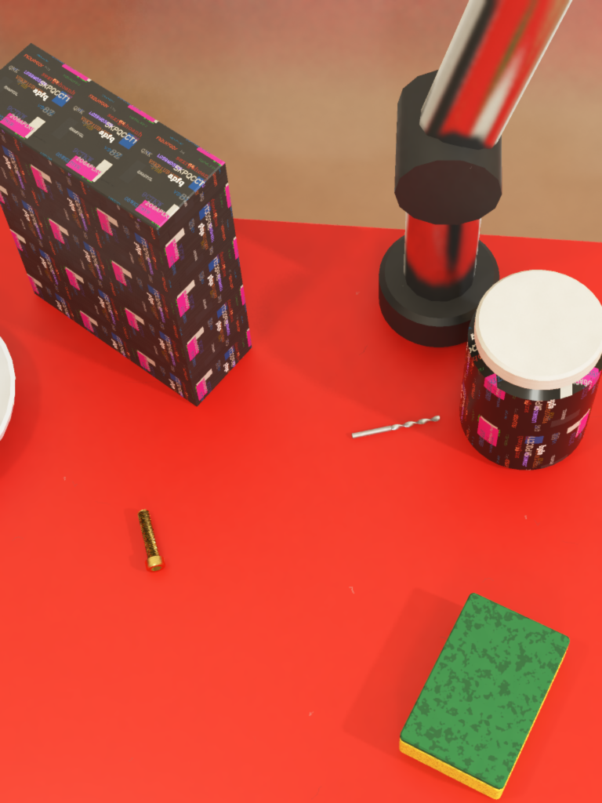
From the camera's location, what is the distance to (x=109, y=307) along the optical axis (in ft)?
2.999

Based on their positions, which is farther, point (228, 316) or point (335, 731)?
point (228, 316)

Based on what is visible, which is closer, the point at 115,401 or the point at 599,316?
the point at 599,316

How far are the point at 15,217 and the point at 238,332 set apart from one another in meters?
0.164

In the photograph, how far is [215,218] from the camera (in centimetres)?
81.8

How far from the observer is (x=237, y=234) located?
40.01 inches

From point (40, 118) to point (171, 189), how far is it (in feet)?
0.313

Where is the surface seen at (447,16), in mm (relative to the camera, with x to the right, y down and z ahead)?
(102, -268, 973)

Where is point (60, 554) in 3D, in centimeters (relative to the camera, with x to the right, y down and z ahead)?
(-15.5, 9.8, 90.0)

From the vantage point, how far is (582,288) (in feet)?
2.752

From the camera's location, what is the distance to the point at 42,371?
3.173ft

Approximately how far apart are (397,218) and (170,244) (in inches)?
16.84

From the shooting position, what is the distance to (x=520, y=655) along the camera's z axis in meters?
0.822

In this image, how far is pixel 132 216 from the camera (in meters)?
0.777

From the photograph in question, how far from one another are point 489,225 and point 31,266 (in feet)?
1.353

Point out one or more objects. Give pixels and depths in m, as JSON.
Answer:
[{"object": "bolt", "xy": [150, 543], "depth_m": 0.891}]

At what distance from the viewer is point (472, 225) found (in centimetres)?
87.5
